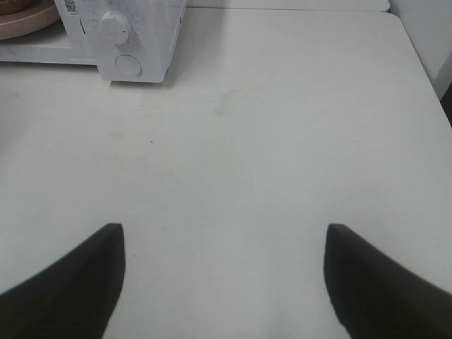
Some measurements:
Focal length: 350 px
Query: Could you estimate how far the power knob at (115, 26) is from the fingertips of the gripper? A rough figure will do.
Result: 0.39 metres
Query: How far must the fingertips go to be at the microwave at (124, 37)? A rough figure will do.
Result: 0.39 metres
